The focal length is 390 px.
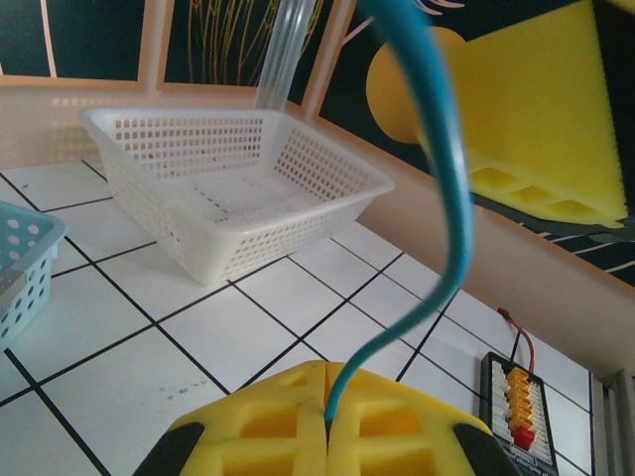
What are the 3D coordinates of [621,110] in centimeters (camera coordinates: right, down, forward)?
(7.7, -3.3, 9.7)

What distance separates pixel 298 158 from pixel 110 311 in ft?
1.317

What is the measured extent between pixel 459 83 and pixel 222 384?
0.310 meters

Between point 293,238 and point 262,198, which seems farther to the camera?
point 262,198

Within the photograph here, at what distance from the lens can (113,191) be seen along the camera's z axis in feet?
1.533

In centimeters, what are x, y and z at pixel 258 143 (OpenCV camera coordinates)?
(-9.6, -16.4, 66.2)

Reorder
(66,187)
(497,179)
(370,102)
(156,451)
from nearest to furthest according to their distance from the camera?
(156,451), (497,179), (66,187), (370,102)

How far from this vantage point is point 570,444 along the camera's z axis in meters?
0.407

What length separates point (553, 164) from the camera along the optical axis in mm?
91

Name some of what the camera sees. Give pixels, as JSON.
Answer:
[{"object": "blue strand", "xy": [456, 198]}]

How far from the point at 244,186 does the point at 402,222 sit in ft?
0.920

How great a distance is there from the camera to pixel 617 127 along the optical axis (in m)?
0.097

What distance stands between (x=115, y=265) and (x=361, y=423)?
0.393m

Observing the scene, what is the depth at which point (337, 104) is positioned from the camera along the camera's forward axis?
2.322 feet

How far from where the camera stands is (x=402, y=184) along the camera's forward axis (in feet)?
2.224

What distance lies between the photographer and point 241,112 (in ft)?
1.990

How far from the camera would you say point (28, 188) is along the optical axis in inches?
17.72

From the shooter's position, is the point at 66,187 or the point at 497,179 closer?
the point at 497,179
